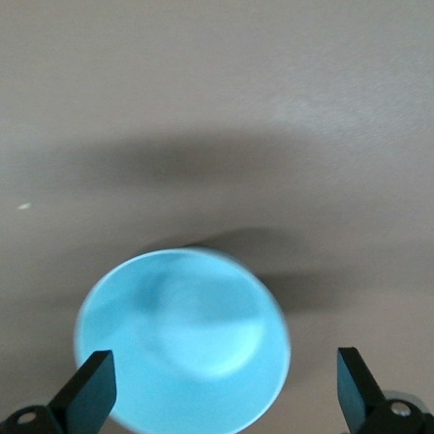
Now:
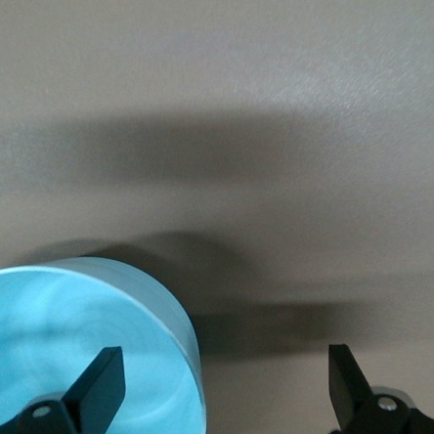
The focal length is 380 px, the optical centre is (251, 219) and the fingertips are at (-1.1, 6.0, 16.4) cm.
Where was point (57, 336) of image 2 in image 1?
[163, 308]
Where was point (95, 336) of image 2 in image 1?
[192, 307]
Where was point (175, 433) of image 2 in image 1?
[261, 370]
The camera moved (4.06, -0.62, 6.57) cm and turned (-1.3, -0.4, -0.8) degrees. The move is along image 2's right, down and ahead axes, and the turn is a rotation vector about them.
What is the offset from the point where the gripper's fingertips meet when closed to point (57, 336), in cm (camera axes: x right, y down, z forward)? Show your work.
Same point in image 1: (163, 308)
Lens distortion: small
With the camera's turn undone = (163, 308) rotated by (1.3, 0.4, 0.8) degrees = (165, 298)
Disparity in x = 165 - 57 = 108 px
Pixels from centre = 165 - 251 = -86 px
Depth = (focal length * move right - pixels from centre * move ahead) / disparity = (380 * 4.06 - (-86) * 6.57) / 108 = (1542.8 - (-565.02)) / 108 = 2107.82 / 108 = 19.5 cm
Right of the camera: about -10.2 cm
Down from the camera: about 6.1 cm
Offset = (right, down, depth) - fingertips = (-10.2, 6.1, 19.5) - (-1.1, 6.0, 16.4) = (-9.1, 0.1, 3.1) cm
Would closing now pinch that exact spot? no
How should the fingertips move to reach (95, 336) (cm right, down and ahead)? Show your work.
Same point in image 1: (192, 307)
Lens distortion: small
With the camera's turn undone = (192, 307) rotated by (1.3, 0.4, 0.8) degrees = (194, 297)
Disparity in x = 194 - 95 = 99 px
Pixels from centre = 194 - 251 = -57 px
Depth = (focal length * move right - pixels from centre * move ahead) / disparity = (380 * 4.06 - (-57) * 6.57) / 99 = (1542.8 - (-374.49)) / 99 = 1917.29 / 99 = 19.4 cm
Right of the camera = (x - centre x) * depth / focal length = (95 - 251) * 19.4 / 380 = -8.0 cm
Down from the camera = (y - centre y) * depth / focal length = (336 - 219) * 19.4 / 380 = 6.0 cm
Offset = (right, down, depth) - fingertips = (-8.0, 6.0, 19.4) - (-1.1, 6.0, 16.4) = (-6.9, 0.0, 3.0) cm
Would closing now pinch that exact spot? no
